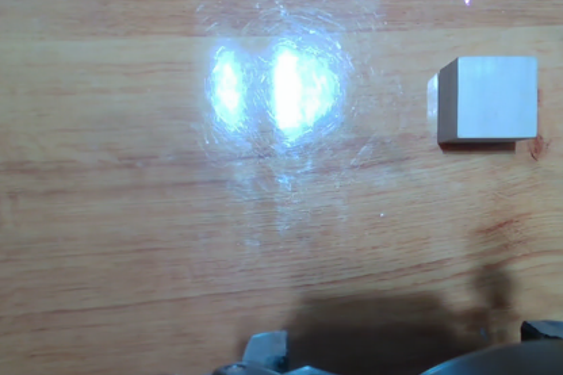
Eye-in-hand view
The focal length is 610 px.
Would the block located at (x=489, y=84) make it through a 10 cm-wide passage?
Yes
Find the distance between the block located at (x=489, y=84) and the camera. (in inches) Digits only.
14.8
